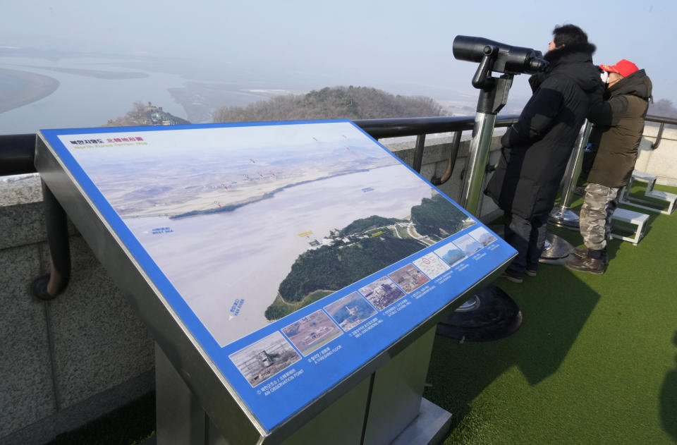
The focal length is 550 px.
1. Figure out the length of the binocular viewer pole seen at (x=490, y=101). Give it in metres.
1.40 meters.
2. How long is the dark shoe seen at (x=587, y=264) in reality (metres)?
0.28 meters.
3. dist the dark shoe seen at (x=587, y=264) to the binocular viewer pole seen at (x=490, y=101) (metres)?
1.84 meters.
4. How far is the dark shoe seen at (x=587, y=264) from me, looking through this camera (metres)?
3.74 meters.
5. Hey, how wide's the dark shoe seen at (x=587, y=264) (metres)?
0.11 meters.
